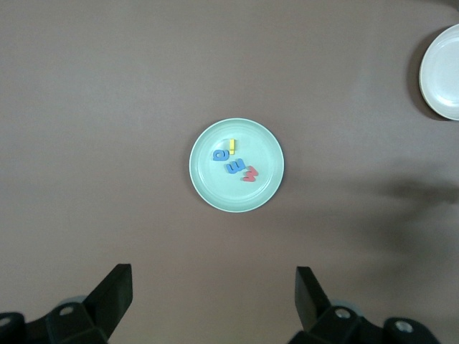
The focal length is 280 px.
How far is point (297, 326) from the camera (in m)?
0.670
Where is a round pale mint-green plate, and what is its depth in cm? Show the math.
Location: (222, 189)
Opposite edges: (189, 165), (283, 165)
Span in the image = 283 - 189 = 94 px
True span ≈ 19.9 cm
Distance = focal length × true span / span in the image = 280 × 19.9 / 94 = 59.3 cm
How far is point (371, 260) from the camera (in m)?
0.655
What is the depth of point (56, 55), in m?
0.568
